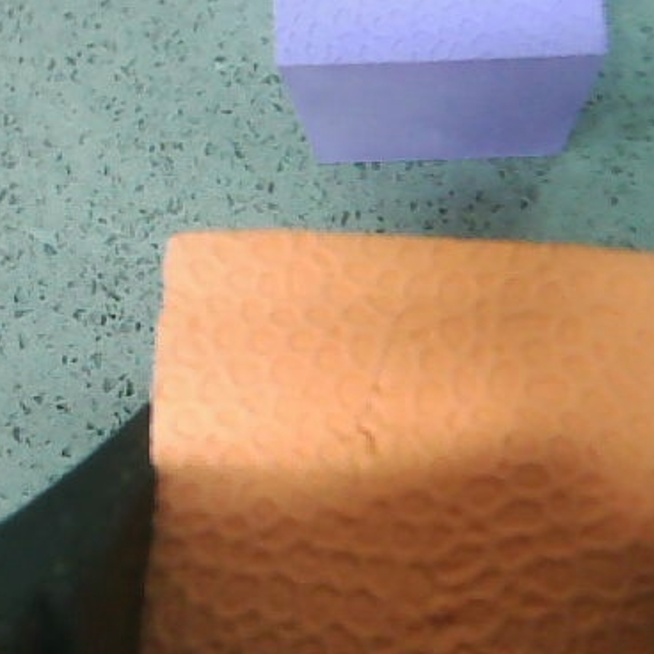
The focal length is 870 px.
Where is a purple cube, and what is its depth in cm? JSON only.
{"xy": [443, 22], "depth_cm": 15.8}
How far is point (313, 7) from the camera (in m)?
0.160
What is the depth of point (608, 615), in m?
0.089
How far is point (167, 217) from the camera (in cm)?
21.5
